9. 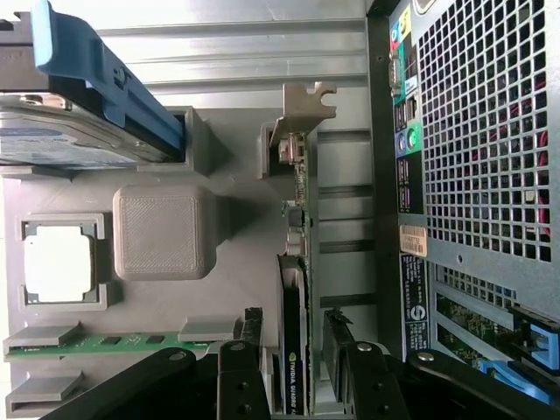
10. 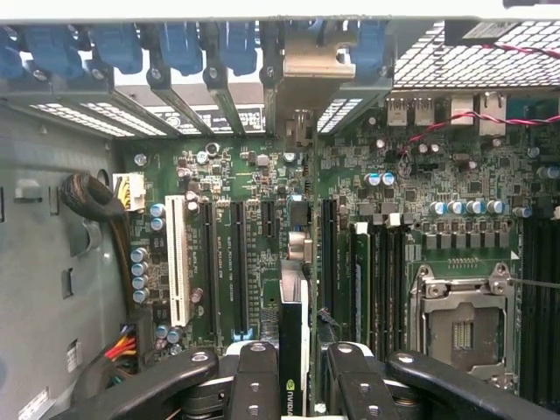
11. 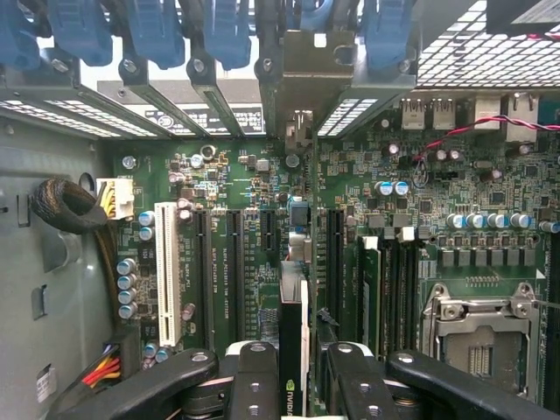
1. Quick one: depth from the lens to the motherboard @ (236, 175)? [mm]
213mm
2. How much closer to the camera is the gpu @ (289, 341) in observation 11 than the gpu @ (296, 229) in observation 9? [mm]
49mm
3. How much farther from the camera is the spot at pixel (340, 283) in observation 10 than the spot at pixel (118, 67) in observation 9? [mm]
125mm
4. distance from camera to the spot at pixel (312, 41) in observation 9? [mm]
247mm
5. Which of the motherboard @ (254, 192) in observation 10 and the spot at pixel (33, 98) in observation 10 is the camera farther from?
the motherboard @ (254, 192) in observation 10
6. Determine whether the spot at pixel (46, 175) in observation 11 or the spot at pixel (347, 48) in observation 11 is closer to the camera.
the spot at pixel (347, 48) in observation 11
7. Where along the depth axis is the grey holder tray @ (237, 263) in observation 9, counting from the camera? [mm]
246mm
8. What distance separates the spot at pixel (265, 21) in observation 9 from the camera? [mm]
246mm
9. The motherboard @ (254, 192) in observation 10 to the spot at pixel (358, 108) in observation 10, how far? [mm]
101mm
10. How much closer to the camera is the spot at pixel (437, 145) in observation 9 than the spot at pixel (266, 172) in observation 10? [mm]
58mm
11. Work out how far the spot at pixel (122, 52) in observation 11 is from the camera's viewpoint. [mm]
100mm
